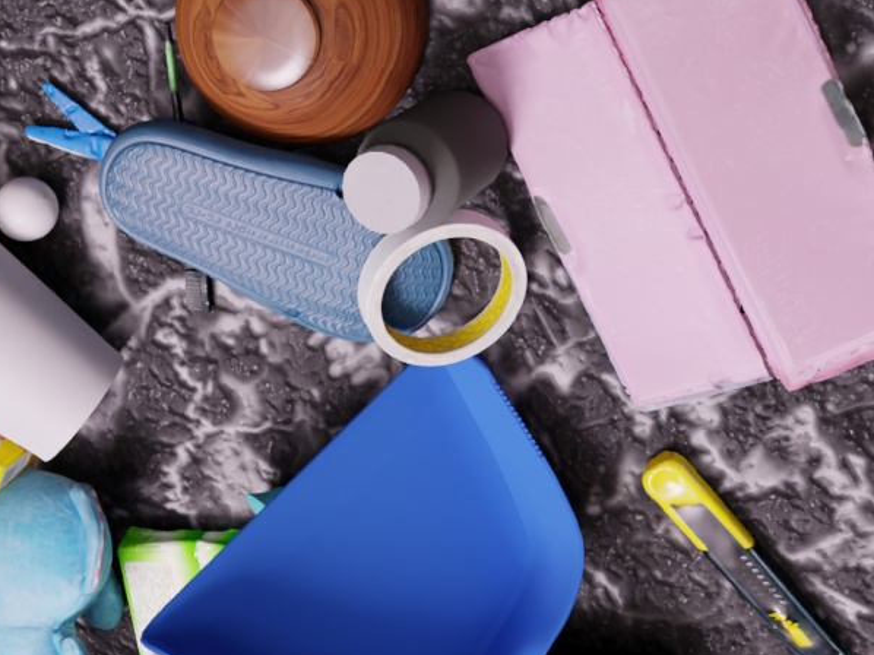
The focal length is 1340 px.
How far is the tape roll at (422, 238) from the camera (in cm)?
74.9
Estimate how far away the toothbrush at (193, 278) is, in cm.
79.7
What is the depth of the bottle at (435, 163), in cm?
70.7
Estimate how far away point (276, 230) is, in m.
0.74
